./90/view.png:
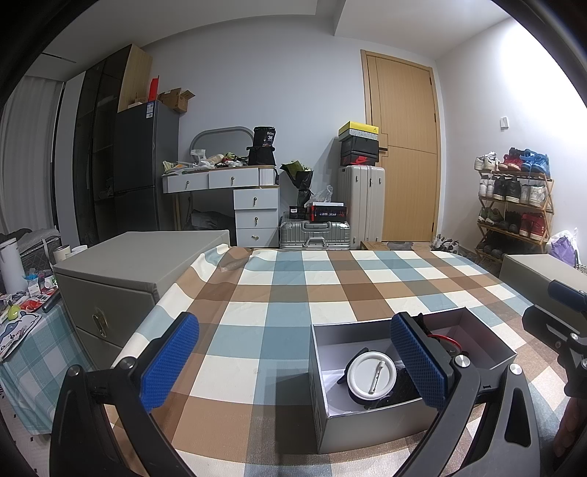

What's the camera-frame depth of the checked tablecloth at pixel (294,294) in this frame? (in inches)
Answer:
14.8
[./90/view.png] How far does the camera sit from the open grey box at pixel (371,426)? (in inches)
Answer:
4.2
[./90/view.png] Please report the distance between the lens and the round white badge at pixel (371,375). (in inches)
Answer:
6.2
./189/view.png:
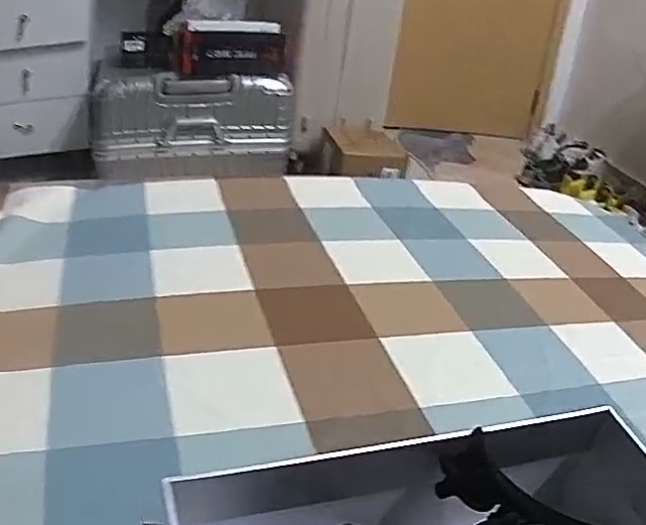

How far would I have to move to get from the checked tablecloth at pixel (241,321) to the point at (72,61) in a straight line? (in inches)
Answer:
54.8
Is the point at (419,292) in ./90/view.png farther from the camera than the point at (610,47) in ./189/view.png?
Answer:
no
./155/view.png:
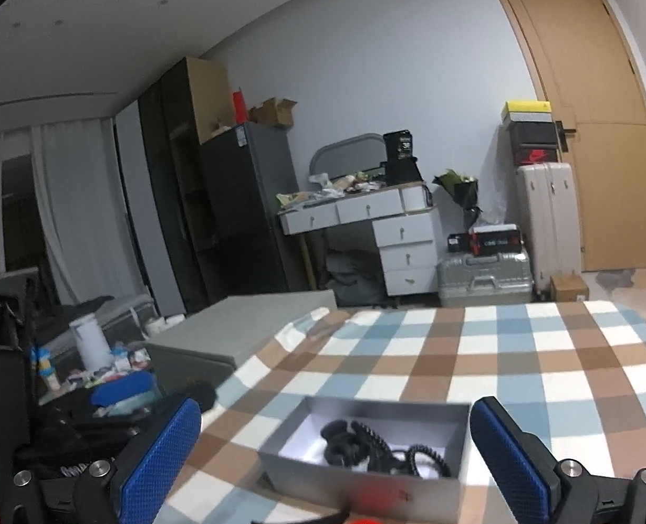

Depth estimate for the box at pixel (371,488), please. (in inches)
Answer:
8.1
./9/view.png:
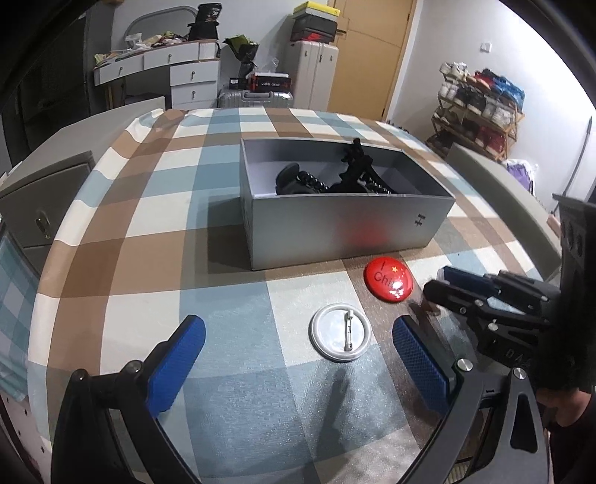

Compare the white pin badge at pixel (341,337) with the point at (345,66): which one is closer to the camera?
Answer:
white pin badge at pixel (341,337)
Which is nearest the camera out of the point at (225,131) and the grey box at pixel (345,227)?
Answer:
grey box at pixel (345,227)
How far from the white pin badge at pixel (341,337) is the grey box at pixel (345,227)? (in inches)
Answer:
3.0
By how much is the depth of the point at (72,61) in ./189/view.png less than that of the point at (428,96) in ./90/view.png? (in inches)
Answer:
10.5
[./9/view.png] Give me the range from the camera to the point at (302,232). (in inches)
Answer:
6.0
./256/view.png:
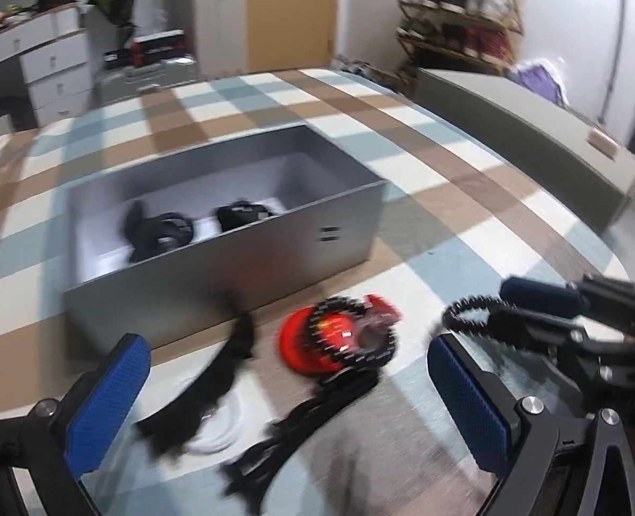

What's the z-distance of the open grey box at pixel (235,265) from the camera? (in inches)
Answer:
6.3
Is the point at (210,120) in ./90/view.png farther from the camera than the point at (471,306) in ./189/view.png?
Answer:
yes
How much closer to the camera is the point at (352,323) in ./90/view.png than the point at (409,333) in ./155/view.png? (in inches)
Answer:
15.2
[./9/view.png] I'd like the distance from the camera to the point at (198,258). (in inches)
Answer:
6.6
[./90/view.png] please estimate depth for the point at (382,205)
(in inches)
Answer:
64.8
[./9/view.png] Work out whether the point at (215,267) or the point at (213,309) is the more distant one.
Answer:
point at (215,267)
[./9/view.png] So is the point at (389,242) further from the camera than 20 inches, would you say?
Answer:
no
